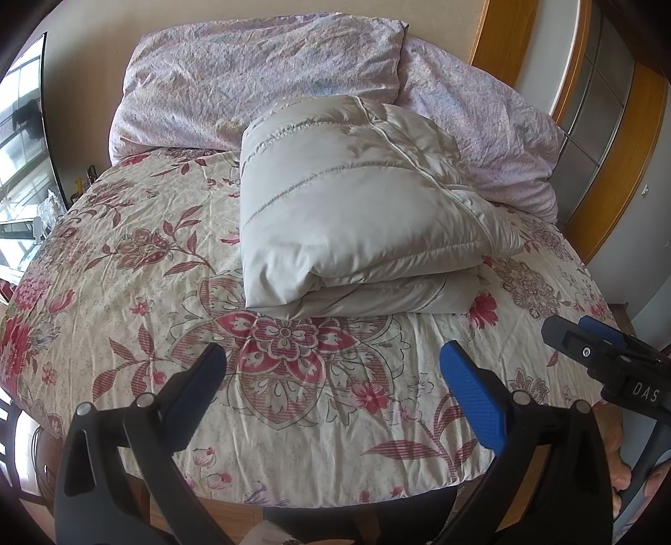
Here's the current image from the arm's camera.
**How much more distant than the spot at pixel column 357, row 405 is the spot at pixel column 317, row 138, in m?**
0.040

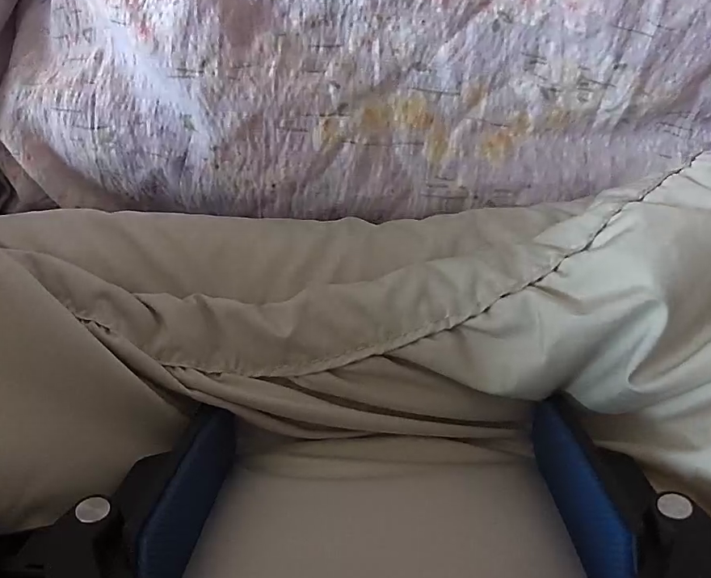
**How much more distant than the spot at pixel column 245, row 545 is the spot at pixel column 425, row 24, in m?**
0.027

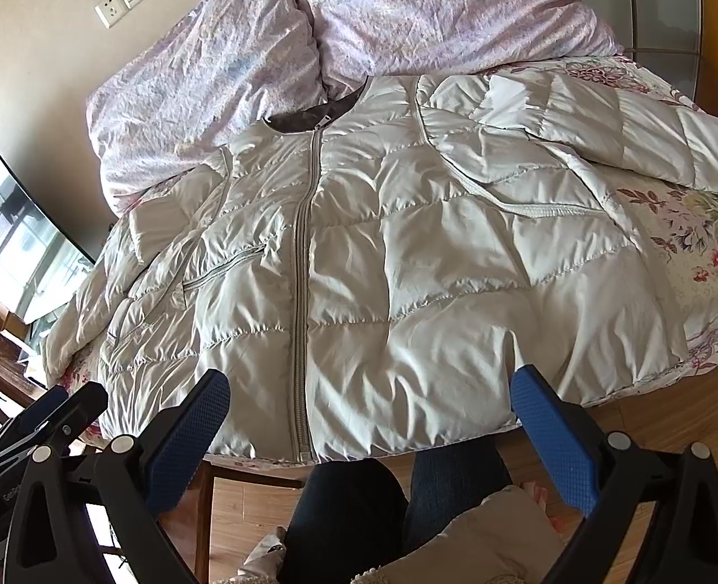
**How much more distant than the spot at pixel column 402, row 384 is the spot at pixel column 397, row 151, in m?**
0.144

